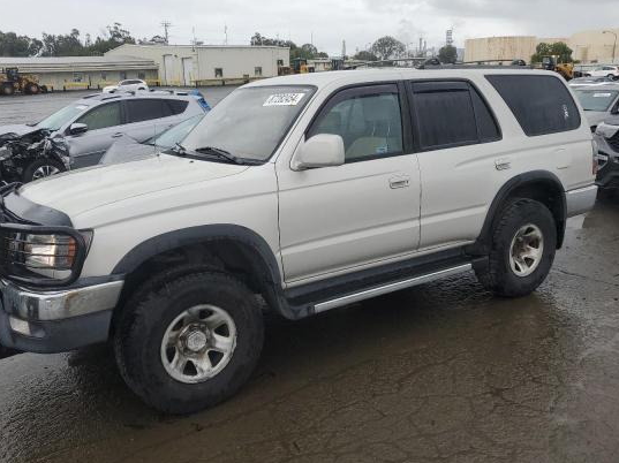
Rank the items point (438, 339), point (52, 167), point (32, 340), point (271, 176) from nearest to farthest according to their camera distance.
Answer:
point (32, 340) < point (271, 176) < point (438, 339) < point (52, 167)

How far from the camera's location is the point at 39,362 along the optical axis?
4.23m

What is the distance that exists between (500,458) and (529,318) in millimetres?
2007

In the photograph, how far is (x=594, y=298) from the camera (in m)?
5.27

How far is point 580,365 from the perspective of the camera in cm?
404

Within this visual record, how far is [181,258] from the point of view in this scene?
3585 millimetres

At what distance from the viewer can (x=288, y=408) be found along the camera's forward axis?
11.7ft

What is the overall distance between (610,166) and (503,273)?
467cm

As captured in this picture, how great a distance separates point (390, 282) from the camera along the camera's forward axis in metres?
4.24

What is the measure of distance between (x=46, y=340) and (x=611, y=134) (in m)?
8.33

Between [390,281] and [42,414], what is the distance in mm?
2416

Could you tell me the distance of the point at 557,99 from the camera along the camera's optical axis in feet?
17.7

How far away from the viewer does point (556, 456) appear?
3066mm

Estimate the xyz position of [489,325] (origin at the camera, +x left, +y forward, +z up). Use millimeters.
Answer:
(-1408, 4718, -737)

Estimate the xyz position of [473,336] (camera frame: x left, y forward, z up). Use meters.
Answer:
(-1.23, 4.51, -0.79)

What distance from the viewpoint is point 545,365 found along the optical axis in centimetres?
405

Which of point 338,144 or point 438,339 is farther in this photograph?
point 438,339

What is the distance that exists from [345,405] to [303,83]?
7.27 feet

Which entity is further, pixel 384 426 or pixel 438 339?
pixel 438 339

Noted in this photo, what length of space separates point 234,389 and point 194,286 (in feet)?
2.38

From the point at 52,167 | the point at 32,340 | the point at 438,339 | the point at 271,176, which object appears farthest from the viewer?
the point at 52,167

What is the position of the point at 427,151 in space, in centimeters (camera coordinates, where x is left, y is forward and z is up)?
(-86, 439, 59)

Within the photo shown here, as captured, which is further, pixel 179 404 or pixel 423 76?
pixel 423 76
